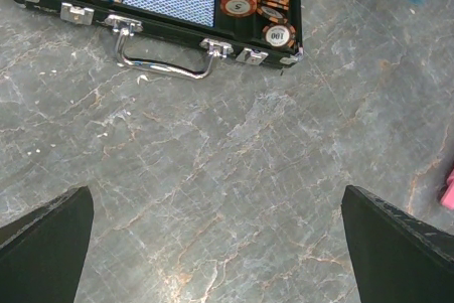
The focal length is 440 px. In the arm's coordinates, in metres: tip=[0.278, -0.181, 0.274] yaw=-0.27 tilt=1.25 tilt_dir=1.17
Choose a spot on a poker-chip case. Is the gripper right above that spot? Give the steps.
Poker-chip case: at (232, 39)
Where the gripper would land: (104, 257)
Error right in the picture ≈ 0.102 m
Error up in the picture ≈ 0.215 m
Picture right, in the arm's axes = (cos(yaw), sin(yaw)) = (cos(-0.27), sin(-0.27)) = (0.964, -0.267)
Picture up, in the arm's axes = (-sin(yaw), cos(yaw)) = (0.267, 0.964)
Move = error right · picture right + error up · picture up = 0.102 · (0.964, -0.267) + 0.215 · (0.267, 0.964) = (0.156, 0.180) m
New position = tip + move = (0.278, -0.181) + (0.156, 0.180) = (0.434, -0.001) m
Distance to move = √(0.156² + 0.180²) = 0.238 m
Lined up (within 0.02 m)? 0.238 ≥ 0.02, so no
